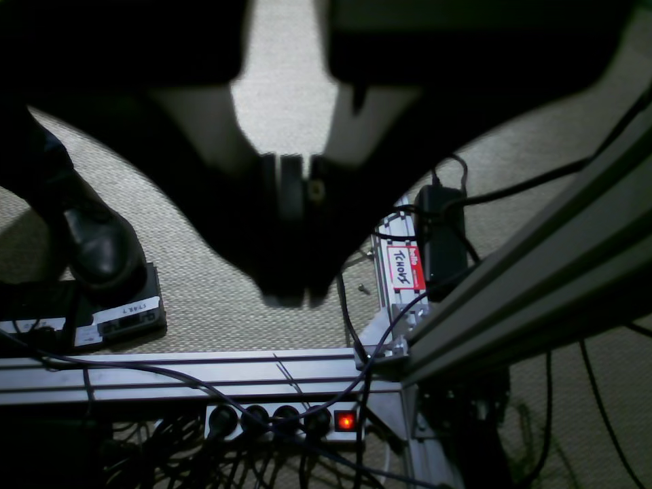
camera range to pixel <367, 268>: 26.2 inches
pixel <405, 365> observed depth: 20.3 inches
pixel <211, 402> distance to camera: 19.0 inches
